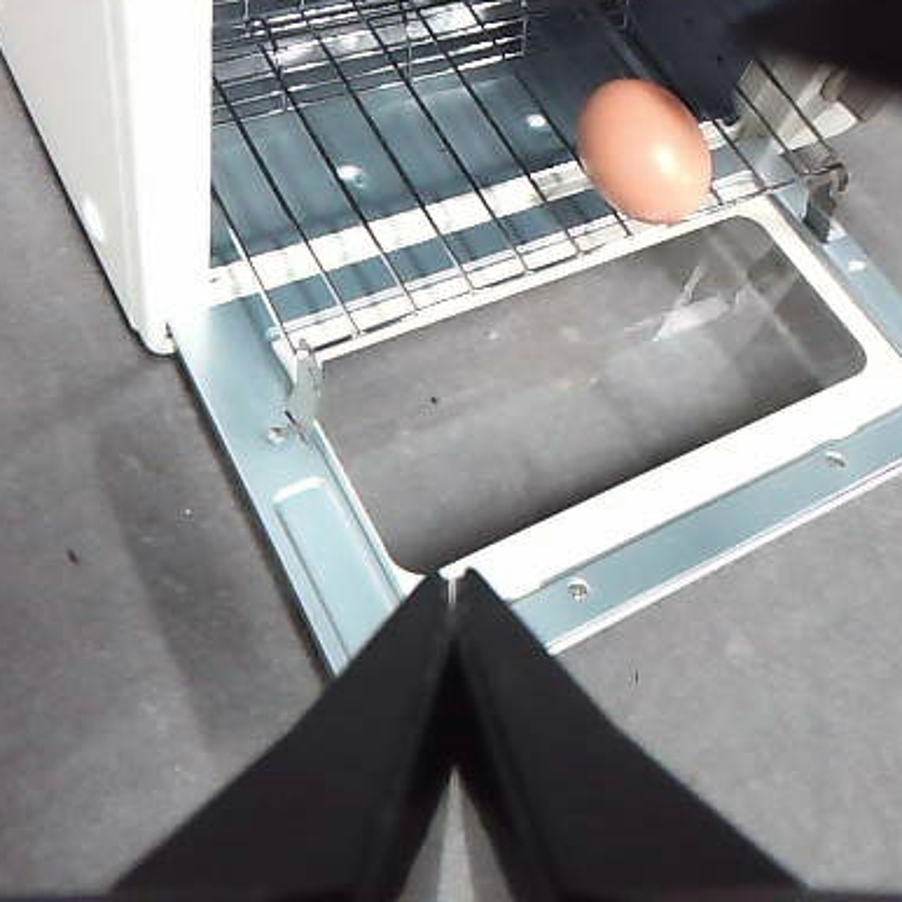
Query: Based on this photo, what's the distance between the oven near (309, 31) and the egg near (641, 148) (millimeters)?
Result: Around 190 millimeters, point to point.
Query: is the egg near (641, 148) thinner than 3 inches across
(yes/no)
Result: Yes
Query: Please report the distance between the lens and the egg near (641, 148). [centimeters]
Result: The camera is 40.5 centimeters from the egg near (641, 148).
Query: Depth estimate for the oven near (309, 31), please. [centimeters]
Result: That's 50.9 centimeters.
